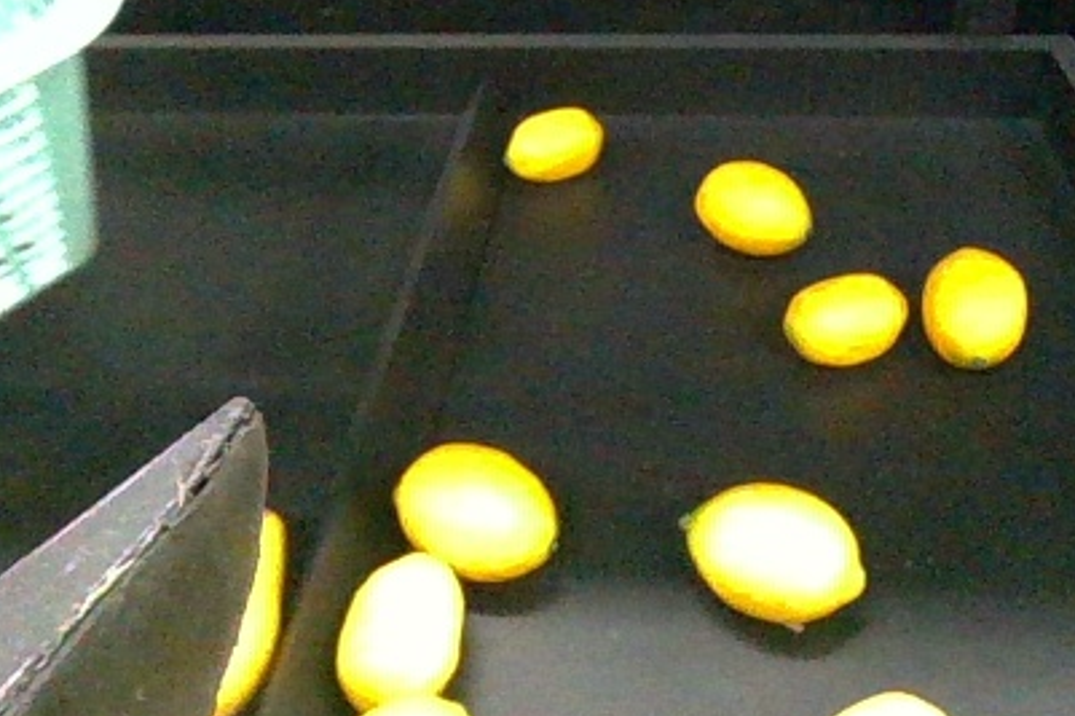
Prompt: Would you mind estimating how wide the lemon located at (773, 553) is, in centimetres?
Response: 8.0 centimetres.

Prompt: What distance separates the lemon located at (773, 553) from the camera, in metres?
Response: 0.540 metres.

